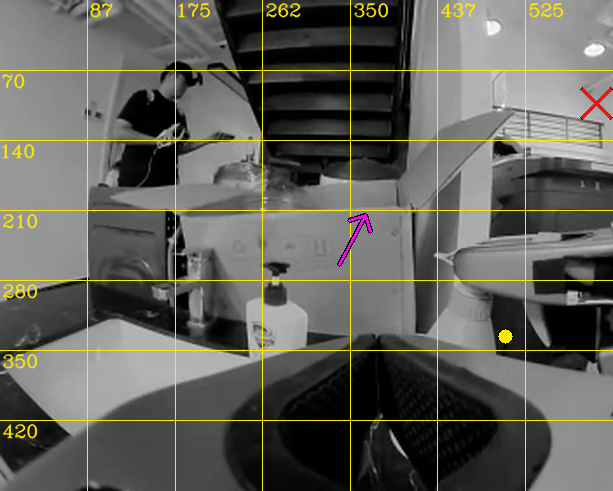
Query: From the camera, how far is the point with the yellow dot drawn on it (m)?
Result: The estimated depth of the point with the yellow dot drawn on it from the camera is 0.71 metres.
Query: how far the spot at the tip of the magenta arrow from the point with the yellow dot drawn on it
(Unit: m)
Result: The 3D distance between the spot at the tip of the magenta arrow and the point with the yellow dot drawn on it comes to 0.70 metres.
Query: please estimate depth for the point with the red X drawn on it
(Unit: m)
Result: The distance from the camera to the point with the red X drawn on it comes out to 1.99 metres.
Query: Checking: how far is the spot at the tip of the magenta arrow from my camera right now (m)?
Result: From the viewpoint of this photo, the spot at the tip of the magenta arrow is 0.46 metres away.
